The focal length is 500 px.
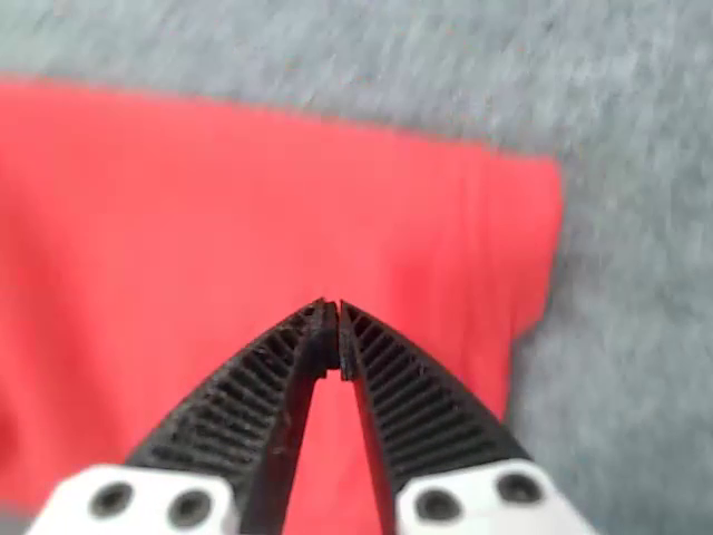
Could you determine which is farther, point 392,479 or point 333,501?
point 333,501

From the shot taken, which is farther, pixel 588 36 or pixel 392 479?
pixel 588 36

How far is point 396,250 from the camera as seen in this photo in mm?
172

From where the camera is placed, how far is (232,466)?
0.082 meters

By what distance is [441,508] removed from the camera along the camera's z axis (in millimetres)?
76

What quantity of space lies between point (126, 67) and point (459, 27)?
4.40 inches

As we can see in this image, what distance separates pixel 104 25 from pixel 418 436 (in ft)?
0.546

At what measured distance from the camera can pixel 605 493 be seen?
0.581 ft

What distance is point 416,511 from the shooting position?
7.3 cm

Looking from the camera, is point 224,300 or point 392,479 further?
point 224,300

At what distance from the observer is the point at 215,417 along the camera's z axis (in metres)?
0.092

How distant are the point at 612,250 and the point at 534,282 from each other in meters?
0.027

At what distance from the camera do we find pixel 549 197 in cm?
16.7

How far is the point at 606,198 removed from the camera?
0.548ft

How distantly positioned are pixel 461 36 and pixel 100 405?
17.9 centimetres

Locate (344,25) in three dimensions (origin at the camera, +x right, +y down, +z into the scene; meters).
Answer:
(-0.002, -0.077, 0.167)

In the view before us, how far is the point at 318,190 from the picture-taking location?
17.2cm

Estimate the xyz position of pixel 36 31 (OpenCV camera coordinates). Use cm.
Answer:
(-10.7, -7.8, 17.2)

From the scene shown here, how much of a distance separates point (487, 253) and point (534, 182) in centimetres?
2.8

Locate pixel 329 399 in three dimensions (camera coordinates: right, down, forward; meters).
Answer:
(-0.007, 0.049, 0.178)

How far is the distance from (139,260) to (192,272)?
0.019m
